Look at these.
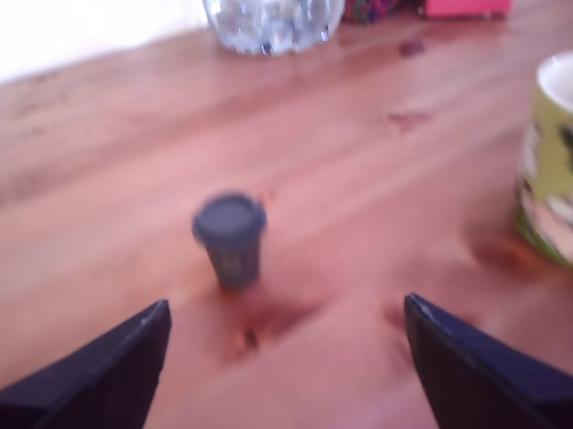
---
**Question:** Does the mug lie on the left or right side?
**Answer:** right

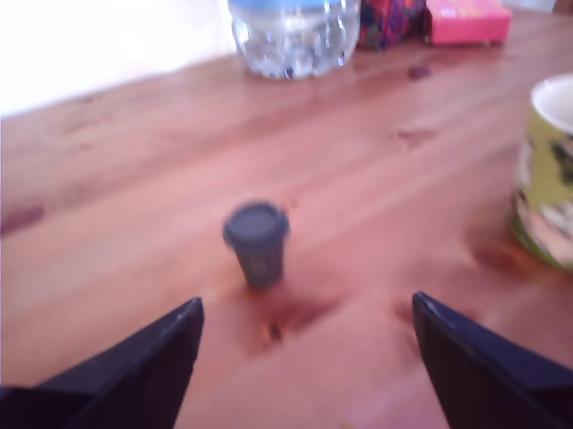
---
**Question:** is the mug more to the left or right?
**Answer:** right

